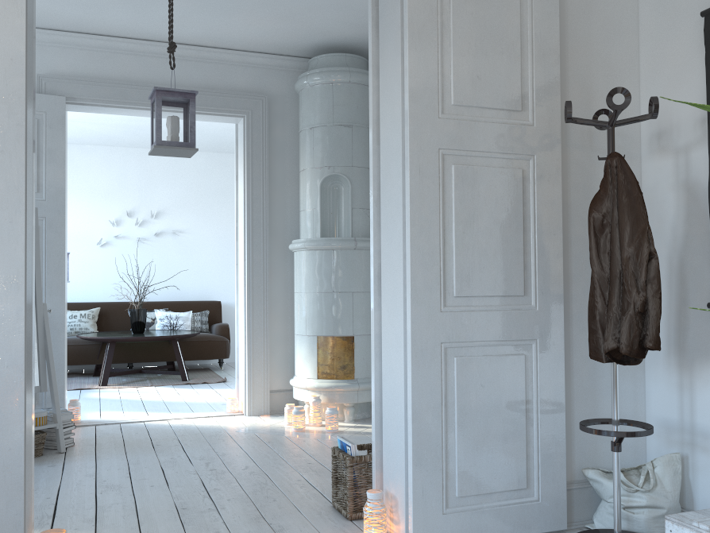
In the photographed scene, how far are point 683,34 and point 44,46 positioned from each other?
4.22m

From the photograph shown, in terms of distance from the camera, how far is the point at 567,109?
8.44 feet

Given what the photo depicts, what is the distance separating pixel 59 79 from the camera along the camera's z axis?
5.02 meters

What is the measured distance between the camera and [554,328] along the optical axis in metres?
2.76

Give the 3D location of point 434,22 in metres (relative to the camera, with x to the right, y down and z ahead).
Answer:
(0.29, -0.91, 2.62)

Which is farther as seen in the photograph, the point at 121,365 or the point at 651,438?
the point at 121,365

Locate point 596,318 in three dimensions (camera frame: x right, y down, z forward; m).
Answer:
(0.86, 0.18, 2.50)

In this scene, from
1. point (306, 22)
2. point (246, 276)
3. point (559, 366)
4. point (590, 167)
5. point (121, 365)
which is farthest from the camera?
point (121, 365)

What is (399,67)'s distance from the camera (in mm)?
2675

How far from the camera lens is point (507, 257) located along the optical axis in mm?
2699

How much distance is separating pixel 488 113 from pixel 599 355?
0.99 m

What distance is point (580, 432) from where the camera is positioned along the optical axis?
9.48 ft

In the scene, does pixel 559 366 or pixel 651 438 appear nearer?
pixel 559 366

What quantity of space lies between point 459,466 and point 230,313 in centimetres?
712

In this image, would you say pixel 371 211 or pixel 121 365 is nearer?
pixel 371 211

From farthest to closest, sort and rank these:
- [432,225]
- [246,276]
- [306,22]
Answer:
[246,276], [306,22], [432,225]

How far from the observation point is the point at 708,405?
106 inches

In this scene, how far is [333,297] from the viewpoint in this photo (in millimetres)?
5102

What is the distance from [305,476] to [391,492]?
1.01 metres

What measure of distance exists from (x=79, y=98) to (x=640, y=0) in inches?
149

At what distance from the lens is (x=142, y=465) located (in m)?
3.89

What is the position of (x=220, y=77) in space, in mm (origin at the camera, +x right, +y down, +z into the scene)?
(-1044, -1466, 5474)

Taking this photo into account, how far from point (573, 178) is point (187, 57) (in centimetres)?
349
